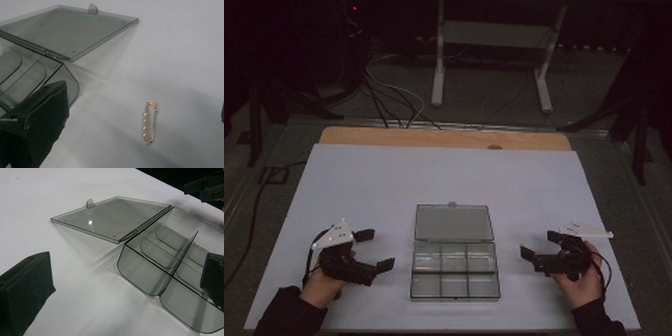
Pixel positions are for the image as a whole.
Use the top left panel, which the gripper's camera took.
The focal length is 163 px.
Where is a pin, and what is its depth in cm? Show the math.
Location: (149, 122)
Opposite edges: (147, 143), (151, 101)
Span in the image = sqrt((151 - 147)^2 + (143 - 101)^2) = 42 px
Real span ≈ 3.8 cm
Distance from the camera = focal length * real span / span in the image = 163 * 3.8 / 42 = 14.7 cm
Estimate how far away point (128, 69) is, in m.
0.183
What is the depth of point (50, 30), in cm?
27.0
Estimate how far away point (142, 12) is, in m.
0.241
